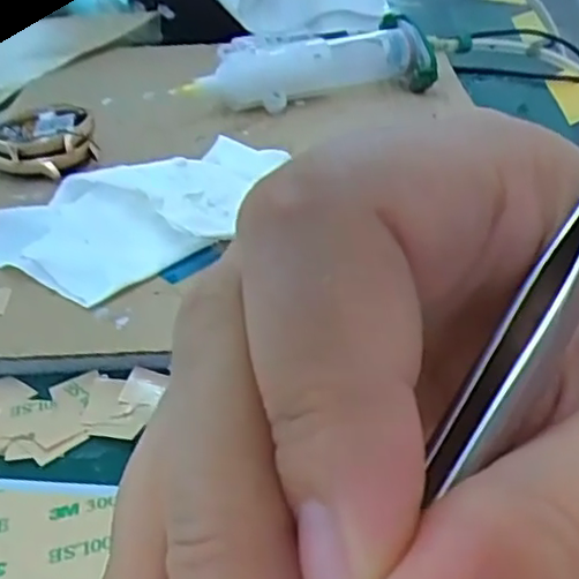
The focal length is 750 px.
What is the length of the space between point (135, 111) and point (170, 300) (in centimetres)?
17.1

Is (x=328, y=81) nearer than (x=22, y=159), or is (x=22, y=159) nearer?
(x=22, y=159)

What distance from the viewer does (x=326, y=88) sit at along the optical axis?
1.338 ft

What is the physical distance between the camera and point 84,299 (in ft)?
0.830

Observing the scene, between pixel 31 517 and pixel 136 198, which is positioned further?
pixel 136 198

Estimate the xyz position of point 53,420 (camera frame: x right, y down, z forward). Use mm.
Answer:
(-68, 38, 219)

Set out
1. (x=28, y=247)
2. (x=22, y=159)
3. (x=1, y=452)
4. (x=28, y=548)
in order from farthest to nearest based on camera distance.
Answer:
(x=22, y=159), (x=28, y=247), (x=1, y=452), (x=28, y=548)

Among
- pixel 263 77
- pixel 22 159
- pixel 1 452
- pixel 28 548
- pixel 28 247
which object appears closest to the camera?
pixel 28 548

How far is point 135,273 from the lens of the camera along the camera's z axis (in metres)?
0.263

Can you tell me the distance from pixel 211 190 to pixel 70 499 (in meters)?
0.142

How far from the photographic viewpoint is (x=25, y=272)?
26.6cm

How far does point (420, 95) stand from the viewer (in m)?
0.419

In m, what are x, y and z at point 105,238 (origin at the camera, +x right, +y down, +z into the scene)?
(-0.067, -0.019, 0.278)

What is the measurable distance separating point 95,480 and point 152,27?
424 mm

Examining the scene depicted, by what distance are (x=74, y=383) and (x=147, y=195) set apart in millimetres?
85

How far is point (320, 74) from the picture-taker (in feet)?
1.326

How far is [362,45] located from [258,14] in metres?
0.119

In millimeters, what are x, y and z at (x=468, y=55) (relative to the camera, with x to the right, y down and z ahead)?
(108, -141, 450)

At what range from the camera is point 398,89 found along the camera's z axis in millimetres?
428

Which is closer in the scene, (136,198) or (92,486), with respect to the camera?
(92,486)

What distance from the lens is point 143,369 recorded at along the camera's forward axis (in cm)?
23.5

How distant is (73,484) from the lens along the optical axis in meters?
0.200

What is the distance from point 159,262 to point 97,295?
2.7 centimetres
